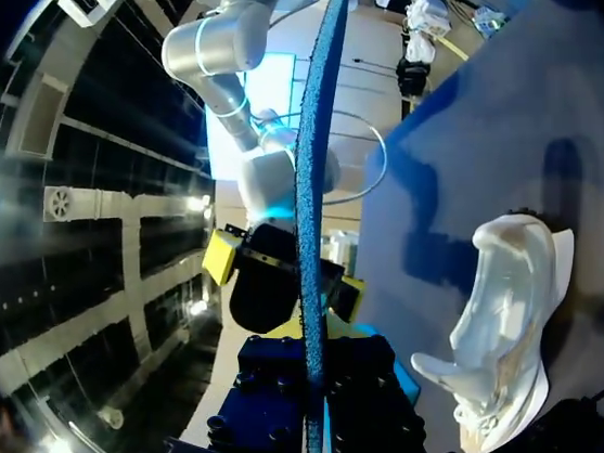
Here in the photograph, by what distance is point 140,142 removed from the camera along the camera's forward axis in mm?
3273

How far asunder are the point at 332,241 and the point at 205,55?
1815mm

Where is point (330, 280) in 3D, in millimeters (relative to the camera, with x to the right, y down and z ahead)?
(26, 49, 206)

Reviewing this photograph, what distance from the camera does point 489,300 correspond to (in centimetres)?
15.9

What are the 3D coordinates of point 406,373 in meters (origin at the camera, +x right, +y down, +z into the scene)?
(0.225, 0.328, 0.394)

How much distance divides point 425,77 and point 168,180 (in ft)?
15.981

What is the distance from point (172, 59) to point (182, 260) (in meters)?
5.586

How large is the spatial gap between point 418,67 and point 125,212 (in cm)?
473.2

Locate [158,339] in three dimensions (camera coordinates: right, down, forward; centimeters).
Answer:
(-329.3, 254.3, 399.9)

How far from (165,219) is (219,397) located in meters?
3.828

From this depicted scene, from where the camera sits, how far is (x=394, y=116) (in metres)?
2.029

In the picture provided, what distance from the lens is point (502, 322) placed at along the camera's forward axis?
5.46 inches

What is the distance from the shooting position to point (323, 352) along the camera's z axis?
0.068 meters

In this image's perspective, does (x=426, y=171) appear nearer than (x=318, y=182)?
No

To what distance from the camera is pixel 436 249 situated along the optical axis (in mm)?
390

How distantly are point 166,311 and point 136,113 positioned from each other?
4.239m

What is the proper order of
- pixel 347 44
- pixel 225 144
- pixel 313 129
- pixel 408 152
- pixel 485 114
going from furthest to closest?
pixel 347 44 > pixel 225 144 > pixel 408 152 > pixel 485 114 > pixel 313 129

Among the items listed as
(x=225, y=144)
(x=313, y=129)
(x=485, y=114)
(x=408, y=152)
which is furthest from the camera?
(x=225, y=144)

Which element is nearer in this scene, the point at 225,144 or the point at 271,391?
the point at 271,391

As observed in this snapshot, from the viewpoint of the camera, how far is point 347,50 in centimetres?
184.6

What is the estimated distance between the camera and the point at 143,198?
364.5 cm

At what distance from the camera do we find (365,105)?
201.0cm

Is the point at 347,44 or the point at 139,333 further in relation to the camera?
the point at 139,333
